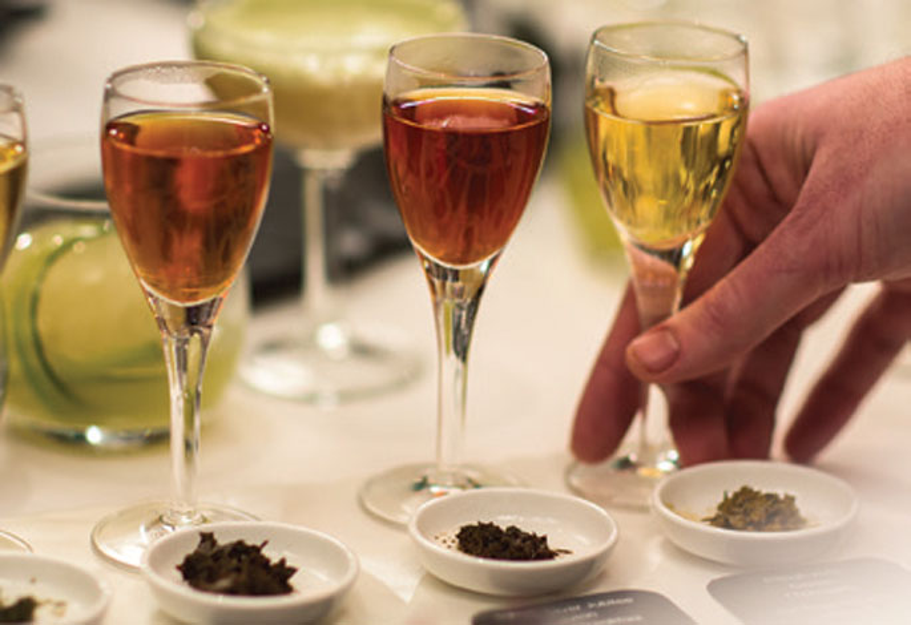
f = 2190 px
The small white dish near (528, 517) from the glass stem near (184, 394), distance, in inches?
About 4.6 inches.
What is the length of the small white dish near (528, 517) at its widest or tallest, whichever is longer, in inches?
Around 2.5 inches long.
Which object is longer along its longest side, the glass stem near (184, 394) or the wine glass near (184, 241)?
That would be the wine glass.
